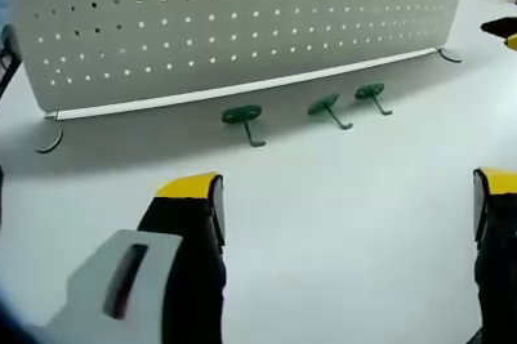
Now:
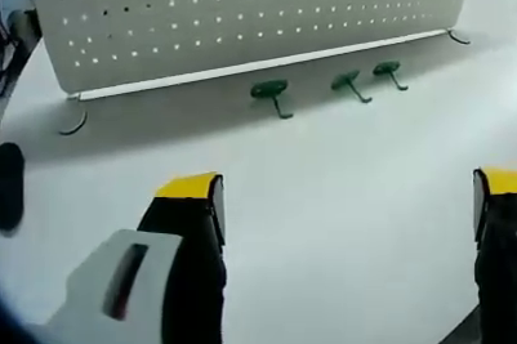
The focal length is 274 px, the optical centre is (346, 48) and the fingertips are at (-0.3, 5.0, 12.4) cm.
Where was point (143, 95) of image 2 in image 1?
[120, 118]
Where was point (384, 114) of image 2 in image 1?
[368, 137]
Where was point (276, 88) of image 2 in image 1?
[249, 114]
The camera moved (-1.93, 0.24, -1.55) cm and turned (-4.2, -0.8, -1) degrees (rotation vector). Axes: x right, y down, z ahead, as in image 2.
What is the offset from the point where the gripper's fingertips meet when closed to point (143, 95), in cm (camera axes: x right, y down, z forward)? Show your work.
Match in image 1: (120, 118)
Lens distortion: too large to triangulate
Depth ≈ 24.6 cm
Right of the camera ≈ -23.3 cm
Down from the camera ≈ 5.5 cm
Offset = (right, down, depth) - fingertips = (-23.3, 5.5, 24.6) - (-0.3, 5.0, 12.4) = (-23.0, 0.5, 12.2) cm
Would closing now pinch that exact spot? no
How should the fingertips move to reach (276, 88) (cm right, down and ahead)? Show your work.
Match in image 1: (249, 114)
Lens distortion: too large to triangulate
Depth ≈ 29.9 cm
Right of the camera ≈ -7.9 cm
Down from the camera ≈ 4.6 cm
Offset = (right, down, depth) - fingertips = (-7.9, 4.6, 29.9) - (-0.3, 5.0, 12.4) = (-7.6, -0.4, 17.5) cm
Would closing now pinch that exact spot? no
